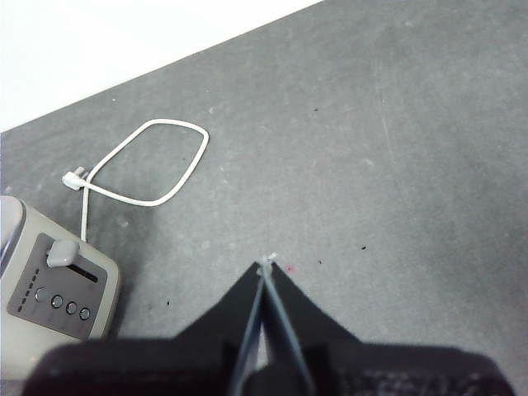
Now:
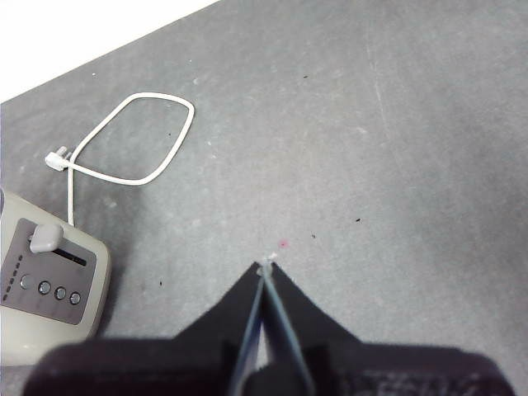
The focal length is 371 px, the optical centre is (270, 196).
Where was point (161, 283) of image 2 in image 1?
[168, 303]
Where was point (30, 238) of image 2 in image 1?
[48, 252]
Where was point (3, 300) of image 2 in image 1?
[18, 312]
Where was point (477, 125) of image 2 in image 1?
[480, 161]
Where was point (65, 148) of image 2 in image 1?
[83, 168]
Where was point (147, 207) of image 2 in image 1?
[158, 228]
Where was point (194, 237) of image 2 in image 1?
[203, 258]
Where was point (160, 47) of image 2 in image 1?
[179, 77]
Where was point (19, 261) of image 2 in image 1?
[35, 274]
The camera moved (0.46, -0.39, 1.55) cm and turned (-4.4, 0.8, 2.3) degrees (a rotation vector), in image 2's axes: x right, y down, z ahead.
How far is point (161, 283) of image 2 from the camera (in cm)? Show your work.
In image 1: (168, 303)
Lens distortion: small
Corrected for the turn = (168, 303) rotated by (4.4, -0.8, -2.3) degrees = (168, 277)
Shift in x = 168 - 161 = 7 px, too small to triangulate
Estimated depth: about 45.2 cm
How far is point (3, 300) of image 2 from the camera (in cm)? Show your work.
In image 1: (18, 312)
Lens distortion: small
Corrected for the turn = (18, 312) rotated by (4.4, -0.8, -2.3) degrees = (20, 292)
Shift in x = 20 - 3 = 17 px
Pixels from centre = 20 - 270 = -250 px
Depth = (focal length * move right - pixels from centre * move ahead) / shift = (371 * 0.46 - (-250) * 1.55) / 17 = (170.66 - (-387.5)) / 17 = 558.16 / 17 = 32.8 cm
